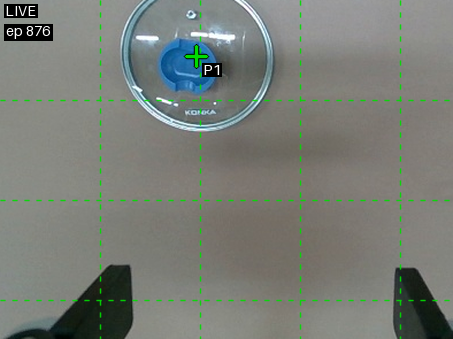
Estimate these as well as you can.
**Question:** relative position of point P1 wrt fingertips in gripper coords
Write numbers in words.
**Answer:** left: ninety millimetres / up: eighty-eight millimetres / forward: three hundred one millimetres

